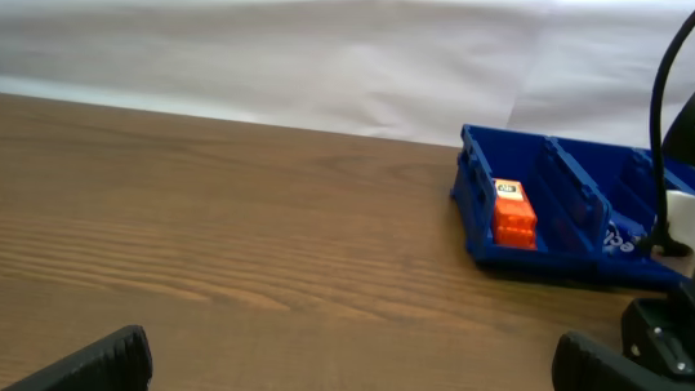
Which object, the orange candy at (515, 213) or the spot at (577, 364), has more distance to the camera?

The orange candy at (515, 213)

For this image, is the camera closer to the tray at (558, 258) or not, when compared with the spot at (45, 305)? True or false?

False

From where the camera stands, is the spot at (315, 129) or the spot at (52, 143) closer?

The spot at (52, 143)

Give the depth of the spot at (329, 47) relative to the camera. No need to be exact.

562 millimetres

